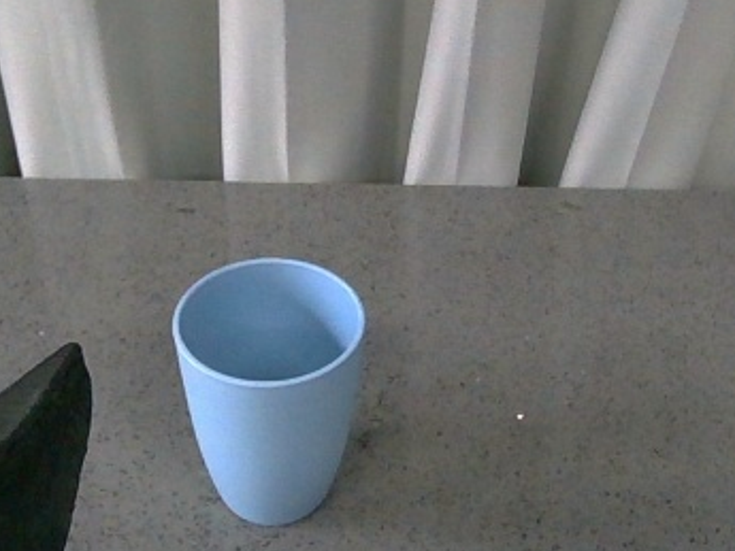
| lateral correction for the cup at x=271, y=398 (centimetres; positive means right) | -4 |
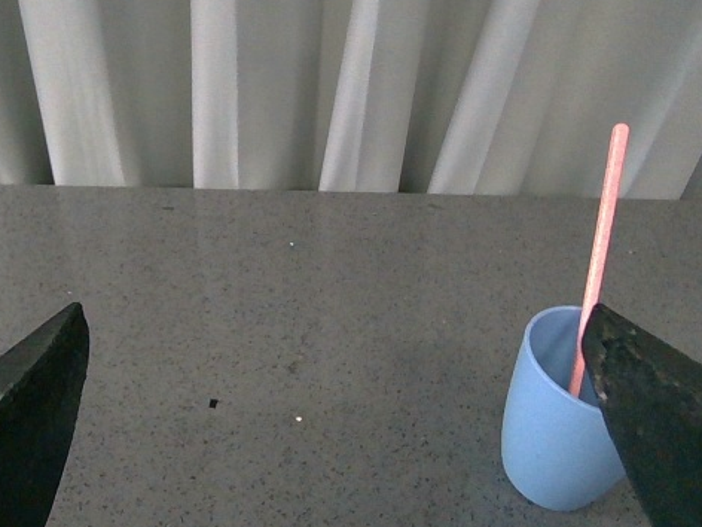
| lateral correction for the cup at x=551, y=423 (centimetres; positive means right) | 13 |
